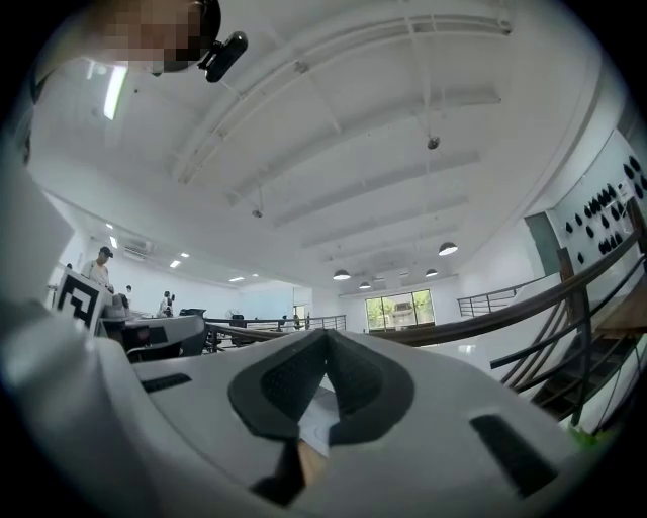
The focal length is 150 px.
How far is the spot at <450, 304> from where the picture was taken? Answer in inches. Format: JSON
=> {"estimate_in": 224.1}
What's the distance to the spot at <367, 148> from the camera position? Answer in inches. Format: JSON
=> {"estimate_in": 93.2}
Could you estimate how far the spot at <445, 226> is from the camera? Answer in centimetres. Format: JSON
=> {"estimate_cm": 439.4}
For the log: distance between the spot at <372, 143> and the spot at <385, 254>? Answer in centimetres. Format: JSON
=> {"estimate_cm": 446.5}
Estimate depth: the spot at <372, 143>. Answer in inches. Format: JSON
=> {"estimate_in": 89.0}
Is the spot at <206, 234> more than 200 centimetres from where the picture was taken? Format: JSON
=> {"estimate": true}
